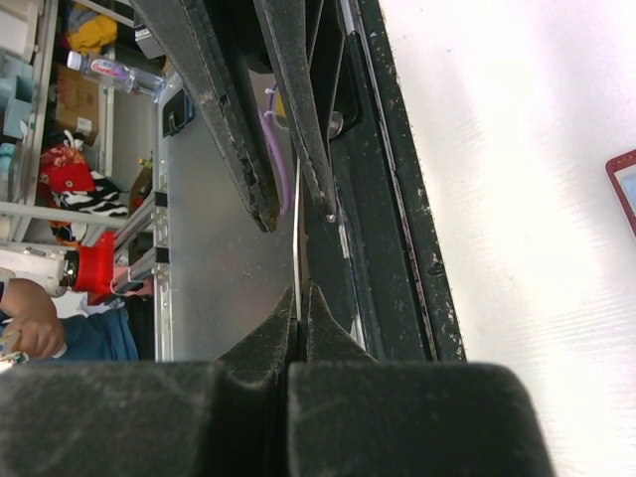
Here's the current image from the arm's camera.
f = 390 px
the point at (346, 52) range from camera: 42.4 cm
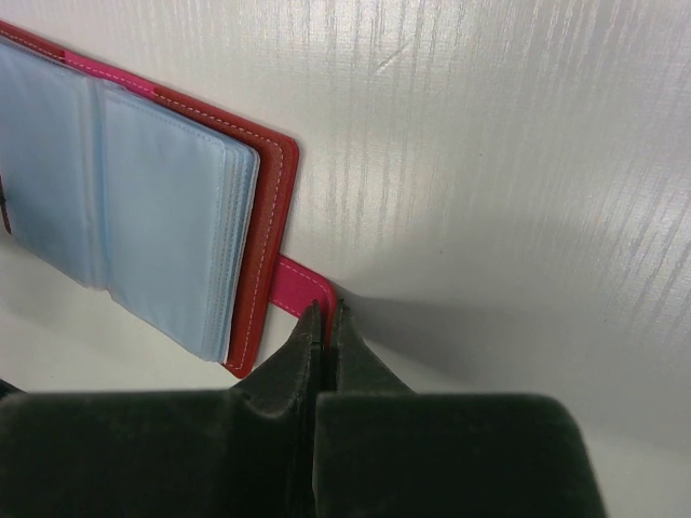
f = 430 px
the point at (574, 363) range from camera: 12.1 cm
